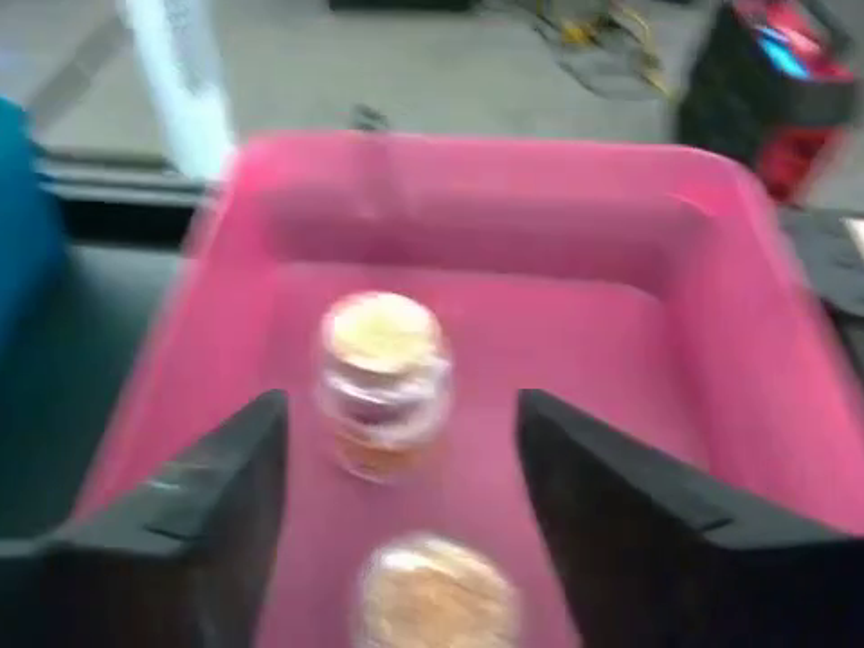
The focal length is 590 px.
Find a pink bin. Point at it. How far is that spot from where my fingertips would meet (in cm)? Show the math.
Where the fingertips would meet: pixel (418, 423), depth ≈ 10.9 cm
Pink bin: pixel (598, 267), depth ≈ 25.2 cm
Ahead = object depth - fingertip depth = 25.2 - 10.9 = 14.3 cm
Right of the fingertips ≈ 9.1 cm
Down from the fingertips ≈ -4.2 cm
Total distance = √(ahead² + right² + down²) = √(14.3² + 9.1² + (-4.2)²) = 17.5 cm
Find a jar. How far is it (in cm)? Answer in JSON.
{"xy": [386, 371], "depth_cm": 16.6}
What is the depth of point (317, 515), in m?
0.200
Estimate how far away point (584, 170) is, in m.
0.218
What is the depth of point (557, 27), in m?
2.290
